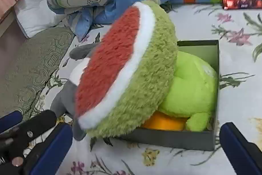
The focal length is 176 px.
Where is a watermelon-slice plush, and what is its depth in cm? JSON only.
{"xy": [123, 70], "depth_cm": 21.2}
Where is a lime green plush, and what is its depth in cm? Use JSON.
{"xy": [192, 87], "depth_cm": 28.8}
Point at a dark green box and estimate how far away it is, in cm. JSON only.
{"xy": [203, 140], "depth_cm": 26.1}
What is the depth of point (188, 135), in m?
0.256
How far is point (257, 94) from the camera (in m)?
0.344
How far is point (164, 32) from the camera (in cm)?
24.4
